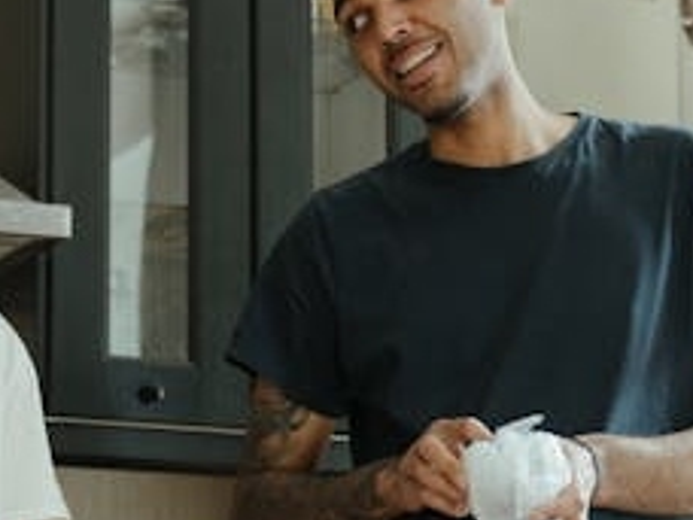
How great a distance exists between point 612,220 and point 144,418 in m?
1.50

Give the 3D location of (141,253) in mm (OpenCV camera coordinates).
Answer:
(-289, -9, 4119)

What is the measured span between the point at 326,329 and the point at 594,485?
0.48 metres

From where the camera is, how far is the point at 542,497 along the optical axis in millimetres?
2130

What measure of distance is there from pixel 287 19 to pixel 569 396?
1757 millimetres

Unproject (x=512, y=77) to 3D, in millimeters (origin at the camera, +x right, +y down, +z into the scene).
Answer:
(155, -171, 2747)

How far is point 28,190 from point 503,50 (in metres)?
1.46

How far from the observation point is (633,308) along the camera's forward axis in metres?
2.59

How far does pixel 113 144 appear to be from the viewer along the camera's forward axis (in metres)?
4.13

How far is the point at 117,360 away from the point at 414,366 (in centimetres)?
148

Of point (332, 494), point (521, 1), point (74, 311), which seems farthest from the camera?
point (521, 1)

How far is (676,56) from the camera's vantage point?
4790mm

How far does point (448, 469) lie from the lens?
2.29 metres

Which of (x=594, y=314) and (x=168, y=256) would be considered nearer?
(x=594, y=314)

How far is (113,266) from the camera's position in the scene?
4086 millimetres

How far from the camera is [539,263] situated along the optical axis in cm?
261

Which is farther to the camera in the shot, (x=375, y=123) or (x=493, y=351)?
(x=375, y=123)

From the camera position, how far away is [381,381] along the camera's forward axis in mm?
2642

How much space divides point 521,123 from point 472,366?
0.87ft

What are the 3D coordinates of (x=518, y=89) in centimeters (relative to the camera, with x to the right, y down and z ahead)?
(16, -16, 275)

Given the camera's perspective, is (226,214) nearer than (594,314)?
No

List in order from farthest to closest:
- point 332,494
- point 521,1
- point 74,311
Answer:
point 521,1 > point 74,311 > point 332,494

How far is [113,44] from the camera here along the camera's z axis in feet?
13.7
